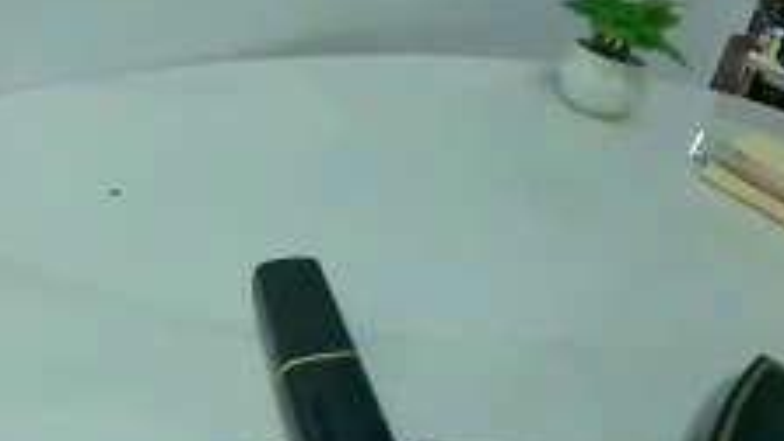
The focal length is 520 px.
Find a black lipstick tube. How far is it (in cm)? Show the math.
Location: (320, 372)
Edges: (286, 409), (370, 384)
Apparent size = √((370 - 286)² + (409 - 384)²) = 88 px
Real size ≈ 2.1 cm
Distance = focal length · real size / apparent size = 520 · 2.1 / 88 = 12.4 cm
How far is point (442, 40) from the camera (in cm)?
47.0
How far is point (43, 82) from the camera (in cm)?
25.9
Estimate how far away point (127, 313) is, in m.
0.15
